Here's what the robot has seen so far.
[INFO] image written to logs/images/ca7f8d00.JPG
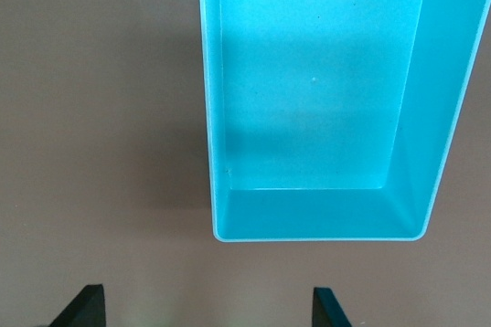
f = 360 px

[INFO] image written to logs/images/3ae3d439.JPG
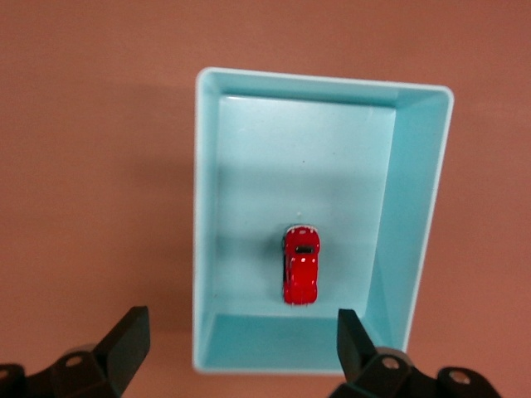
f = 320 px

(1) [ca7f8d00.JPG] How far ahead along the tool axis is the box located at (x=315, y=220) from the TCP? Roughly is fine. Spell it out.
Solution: twenty-six centimetres
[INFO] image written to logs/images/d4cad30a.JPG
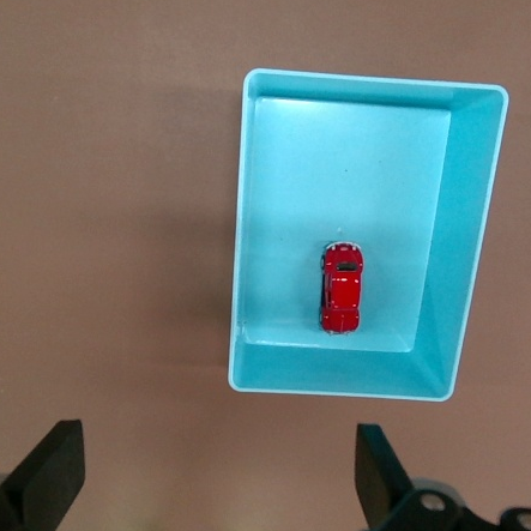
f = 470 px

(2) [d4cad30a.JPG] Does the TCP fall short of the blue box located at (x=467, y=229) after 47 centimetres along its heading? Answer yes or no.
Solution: no
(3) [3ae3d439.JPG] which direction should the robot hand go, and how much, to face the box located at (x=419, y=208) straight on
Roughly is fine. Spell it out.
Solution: right: eighteen centimetres and up: three centimetres
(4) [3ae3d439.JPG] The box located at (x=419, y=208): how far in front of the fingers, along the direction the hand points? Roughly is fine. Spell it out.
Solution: nineteen centimetres
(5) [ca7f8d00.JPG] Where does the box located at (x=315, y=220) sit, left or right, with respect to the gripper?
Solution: right
